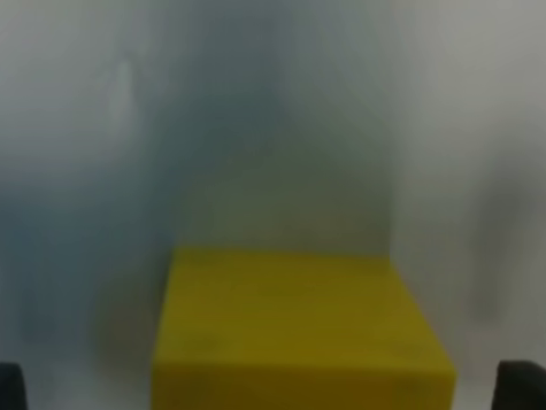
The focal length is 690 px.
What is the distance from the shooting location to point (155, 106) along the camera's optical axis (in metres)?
0.126

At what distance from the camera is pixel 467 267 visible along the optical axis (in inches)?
5.50

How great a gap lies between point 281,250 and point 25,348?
55mm

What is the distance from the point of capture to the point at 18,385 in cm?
10.8

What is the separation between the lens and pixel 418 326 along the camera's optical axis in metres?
0.114

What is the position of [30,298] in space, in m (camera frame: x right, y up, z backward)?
(-0.048, -0.018, -0.136)

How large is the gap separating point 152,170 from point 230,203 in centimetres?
1.6

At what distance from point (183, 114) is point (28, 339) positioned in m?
0.056

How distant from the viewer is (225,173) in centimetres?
13.1

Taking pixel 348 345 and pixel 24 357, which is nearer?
pixel 348 345

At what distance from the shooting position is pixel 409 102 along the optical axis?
12.9 cm

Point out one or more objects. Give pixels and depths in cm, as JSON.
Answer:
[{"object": "yellow cube", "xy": [300, 361], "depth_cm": 10.0}]

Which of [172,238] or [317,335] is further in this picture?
[172,238]

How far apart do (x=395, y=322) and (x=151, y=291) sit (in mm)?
50

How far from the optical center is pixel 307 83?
0.416 feet

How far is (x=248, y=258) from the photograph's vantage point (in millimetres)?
134

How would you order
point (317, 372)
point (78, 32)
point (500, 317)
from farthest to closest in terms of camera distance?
1. point (500, 317)
2. point (78, 32)
3. point (317, 372)

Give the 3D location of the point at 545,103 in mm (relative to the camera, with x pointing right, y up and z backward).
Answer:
(50, 18, -131)
